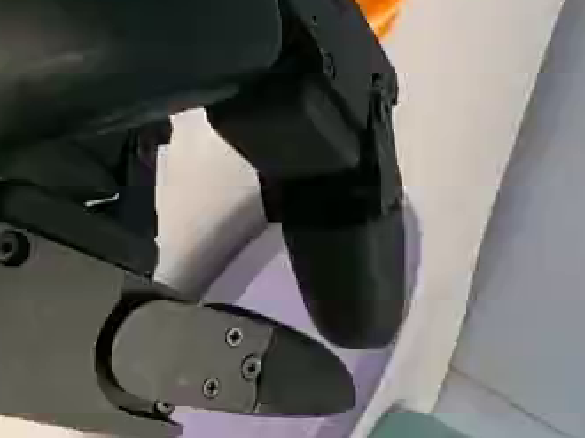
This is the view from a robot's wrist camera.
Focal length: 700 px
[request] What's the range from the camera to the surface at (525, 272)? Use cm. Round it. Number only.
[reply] 57
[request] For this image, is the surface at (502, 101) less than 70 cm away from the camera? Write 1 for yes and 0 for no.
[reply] 1
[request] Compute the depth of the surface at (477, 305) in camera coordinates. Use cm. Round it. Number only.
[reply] 61
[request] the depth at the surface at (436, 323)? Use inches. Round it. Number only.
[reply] 22
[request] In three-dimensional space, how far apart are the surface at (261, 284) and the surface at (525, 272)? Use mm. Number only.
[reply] 354
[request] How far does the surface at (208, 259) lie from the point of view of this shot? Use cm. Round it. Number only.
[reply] 26
